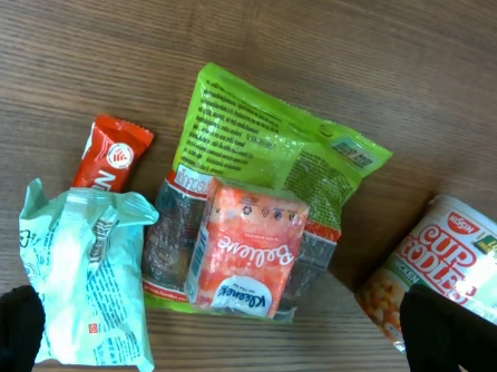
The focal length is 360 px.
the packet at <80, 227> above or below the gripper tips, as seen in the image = above
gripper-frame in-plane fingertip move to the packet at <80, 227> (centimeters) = left by 7.0, then down by 2.8
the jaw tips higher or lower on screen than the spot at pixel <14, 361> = higher
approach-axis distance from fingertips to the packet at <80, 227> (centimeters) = 7.7
